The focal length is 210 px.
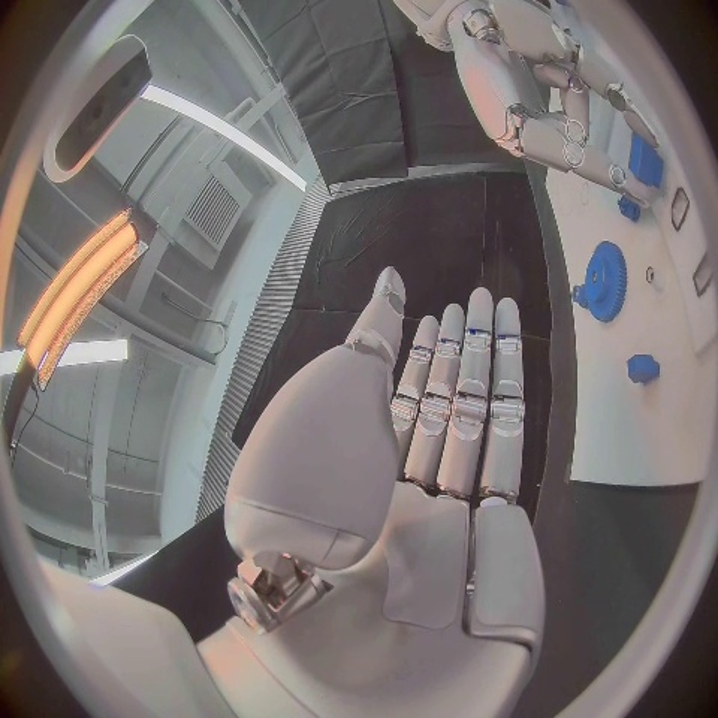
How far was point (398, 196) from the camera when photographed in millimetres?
1033

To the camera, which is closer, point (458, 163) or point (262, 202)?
point (458, 163)

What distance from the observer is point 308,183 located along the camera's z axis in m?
1.713

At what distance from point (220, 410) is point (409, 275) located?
63.80 inches

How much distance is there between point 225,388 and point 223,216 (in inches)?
56.95

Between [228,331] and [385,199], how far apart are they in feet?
5.170

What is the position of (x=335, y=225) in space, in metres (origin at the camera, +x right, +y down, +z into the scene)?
(-0.163, -0.701, 1.211)

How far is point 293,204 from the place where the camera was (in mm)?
1716

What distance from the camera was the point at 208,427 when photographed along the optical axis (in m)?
1.454

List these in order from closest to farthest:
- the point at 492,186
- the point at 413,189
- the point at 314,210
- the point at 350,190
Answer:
the point at 492,186
the point at 413,189
the point at 350,190
the point at 314,210

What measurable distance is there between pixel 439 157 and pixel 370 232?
589mm

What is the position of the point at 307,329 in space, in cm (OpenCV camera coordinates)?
(-29.6, -13.3, 109.7)

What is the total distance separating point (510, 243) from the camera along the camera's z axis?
27.13 inches

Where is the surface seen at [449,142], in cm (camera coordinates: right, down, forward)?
(50.5, -99.1, 84.8)

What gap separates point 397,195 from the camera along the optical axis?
104.2 centimetres

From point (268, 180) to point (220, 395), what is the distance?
6.888ft

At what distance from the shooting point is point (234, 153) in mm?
1572

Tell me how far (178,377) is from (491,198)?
3.220m

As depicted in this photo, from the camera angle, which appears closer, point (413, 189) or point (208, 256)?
point (413, 189)

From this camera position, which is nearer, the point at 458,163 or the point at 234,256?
the point at 458,163

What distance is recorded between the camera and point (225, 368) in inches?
59.95

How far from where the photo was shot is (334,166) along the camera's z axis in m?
1.144

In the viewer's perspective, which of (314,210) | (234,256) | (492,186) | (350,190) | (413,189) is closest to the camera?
(492,186)
